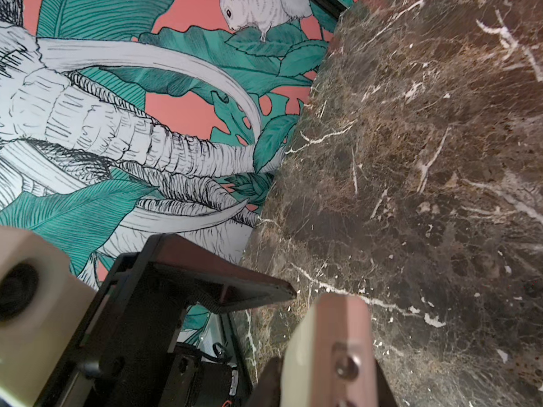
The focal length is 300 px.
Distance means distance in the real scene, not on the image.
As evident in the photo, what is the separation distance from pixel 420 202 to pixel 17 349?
29.9 cm

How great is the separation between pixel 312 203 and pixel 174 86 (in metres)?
0.428

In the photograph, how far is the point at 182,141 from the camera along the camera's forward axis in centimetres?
74.6

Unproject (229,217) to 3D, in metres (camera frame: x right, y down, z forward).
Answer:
(-0.099, 0.034, 0.813)

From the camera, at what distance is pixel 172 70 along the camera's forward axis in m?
0.713

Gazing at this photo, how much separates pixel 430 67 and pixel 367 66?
17.1 cm

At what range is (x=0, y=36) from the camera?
0.635 meters

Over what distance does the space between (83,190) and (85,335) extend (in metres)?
0.633

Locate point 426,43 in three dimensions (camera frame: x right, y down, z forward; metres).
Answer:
(0.206, -0.198, 0.370)

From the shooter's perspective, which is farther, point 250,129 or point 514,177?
point 250,129

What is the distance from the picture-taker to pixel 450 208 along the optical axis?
0.844 ft

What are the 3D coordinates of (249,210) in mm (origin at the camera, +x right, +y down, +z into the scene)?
(-51, 19, 823)

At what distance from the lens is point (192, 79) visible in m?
0.726

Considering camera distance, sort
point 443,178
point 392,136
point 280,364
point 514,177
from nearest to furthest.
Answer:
point 280,364 → point 514,177 → point 443,178 → point 392,136

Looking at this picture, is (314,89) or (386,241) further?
(314,89)

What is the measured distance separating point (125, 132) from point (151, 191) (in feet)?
0.423

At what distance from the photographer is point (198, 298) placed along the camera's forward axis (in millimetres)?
207

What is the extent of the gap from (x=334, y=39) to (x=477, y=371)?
2.265ft

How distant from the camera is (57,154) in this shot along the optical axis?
0.692 metres

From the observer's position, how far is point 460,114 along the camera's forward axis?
11.05 inches

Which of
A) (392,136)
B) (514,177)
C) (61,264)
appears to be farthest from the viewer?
(392,136)

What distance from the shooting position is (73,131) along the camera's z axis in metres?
0.690

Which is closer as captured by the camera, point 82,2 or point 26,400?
point 26,400
